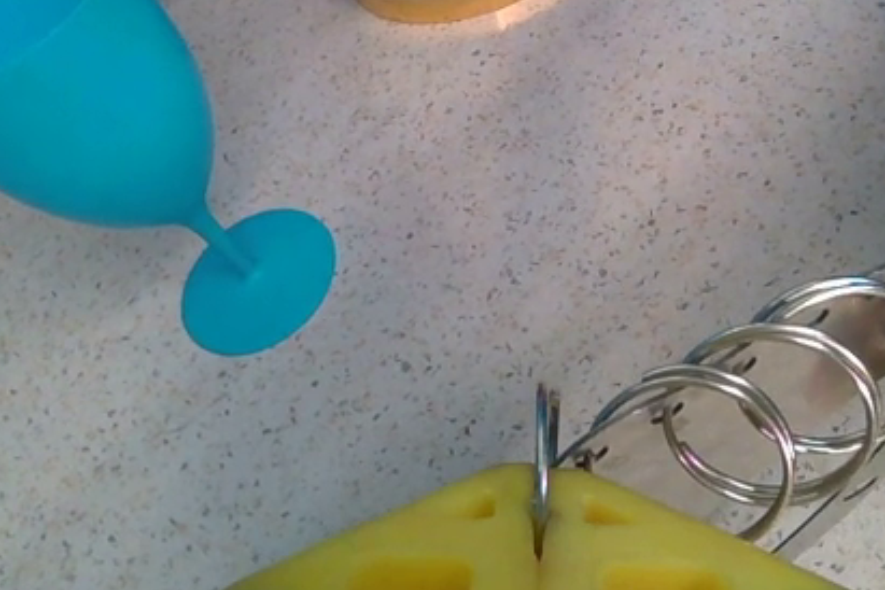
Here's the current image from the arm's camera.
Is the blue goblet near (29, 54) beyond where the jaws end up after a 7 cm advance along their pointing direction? yes
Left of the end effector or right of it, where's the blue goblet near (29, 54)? left
